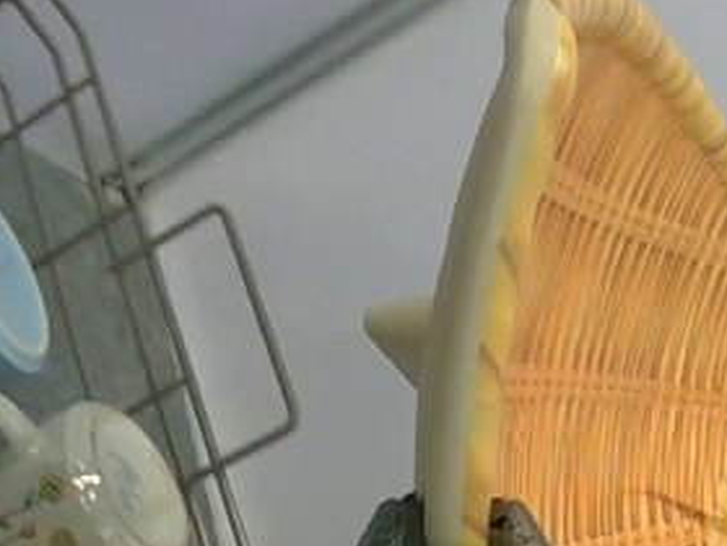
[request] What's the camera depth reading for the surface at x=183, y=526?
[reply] roughly 51.4 cm
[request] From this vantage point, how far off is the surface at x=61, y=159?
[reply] roughly 95.3 cm
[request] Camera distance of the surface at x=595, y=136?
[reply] roughly 17.7 cm
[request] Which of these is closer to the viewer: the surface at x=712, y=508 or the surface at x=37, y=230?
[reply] the surface at x=712, y=508
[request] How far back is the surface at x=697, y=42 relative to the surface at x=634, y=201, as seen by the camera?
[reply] roughly 61.3 cm
